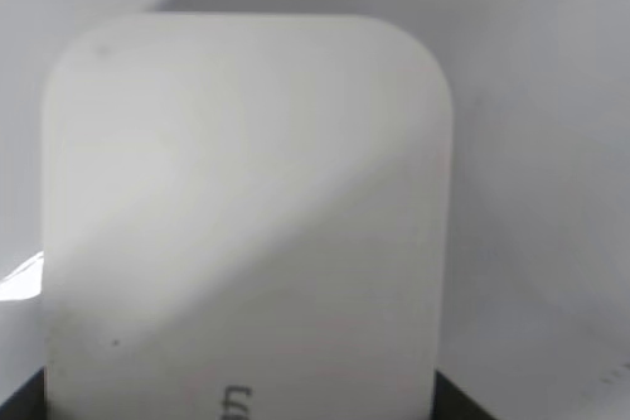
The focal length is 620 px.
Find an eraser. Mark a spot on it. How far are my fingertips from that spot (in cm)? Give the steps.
Where the fingertips would meet: pixel (232, 400), depth: about 12.1 cm
Eraser: pixel (236, 280), depth: about 9.1 cm
Ahead = object depth - fingertip depth = 9.1 - 12.1 = -3.0 cm
Right of the fingertips: about 0.1 cm
Down from the fingertips: about -2.4 cm
Distance = sqrt(ahead^2 + right^2 + down^2) = sqrt((-3.0)^2 + 0.1^2 + (-2.4)^2) = 3.8 cm
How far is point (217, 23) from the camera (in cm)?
8.6
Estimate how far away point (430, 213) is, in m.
0.09
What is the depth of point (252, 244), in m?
0.09
